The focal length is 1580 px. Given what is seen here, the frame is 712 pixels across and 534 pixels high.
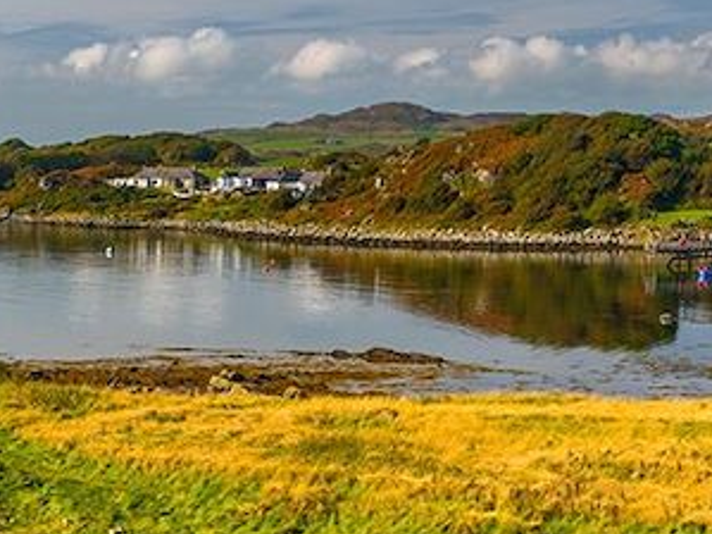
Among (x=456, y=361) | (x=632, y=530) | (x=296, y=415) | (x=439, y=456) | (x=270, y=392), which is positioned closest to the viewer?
(x=632, y=530)

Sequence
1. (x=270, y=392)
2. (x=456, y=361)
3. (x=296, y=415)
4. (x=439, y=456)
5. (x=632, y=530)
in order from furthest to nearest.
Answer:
(x=456, y=361) > (x=270, y=392) > (x=296, y=415) > (x=439, y=456) > (x=632, y=530)

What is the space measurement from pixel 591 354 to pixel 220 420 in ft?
114

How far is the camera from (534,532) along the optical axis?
2348 cm

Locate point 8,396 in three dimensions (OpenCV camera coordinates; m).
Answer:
(-8.33, 3.13, 40.08)

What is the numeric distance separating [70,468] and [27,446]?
7.60 ft

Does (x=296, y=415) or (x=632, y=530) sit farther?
(x=296, y=415)

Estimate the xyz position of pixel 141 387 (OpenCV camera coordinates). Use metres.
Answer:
(-7.28, 4.14, 56.41)

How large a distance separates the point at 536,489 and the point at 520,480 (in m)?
1.14

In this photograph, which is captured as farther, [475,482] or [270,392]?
[270,392]

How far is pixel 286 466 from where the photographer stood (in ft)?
94.6

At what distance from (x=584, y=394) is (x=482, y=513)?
28.3 m

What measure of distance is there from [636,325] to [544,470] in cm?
5209

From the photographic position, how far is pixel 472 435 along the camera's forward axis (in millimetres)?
33080

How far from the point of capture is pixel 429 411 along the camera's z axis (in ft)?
130

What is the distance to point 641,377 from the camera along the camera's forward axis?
6030 cm

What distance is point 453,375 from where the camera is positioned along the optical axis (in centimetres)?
6238

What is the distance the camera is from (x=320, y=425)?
35713 millimetres

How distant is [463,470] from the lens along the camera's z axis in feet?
93.5

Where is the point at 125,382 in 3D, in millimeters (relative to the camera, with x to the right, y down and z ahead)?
(-8130, 4110, 58449)

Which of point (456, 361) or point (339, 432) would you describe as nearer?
point (339, 432)

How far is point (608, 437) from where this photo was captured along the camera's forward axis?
32.4 m

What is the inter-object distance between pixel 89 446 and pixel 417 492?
857cm
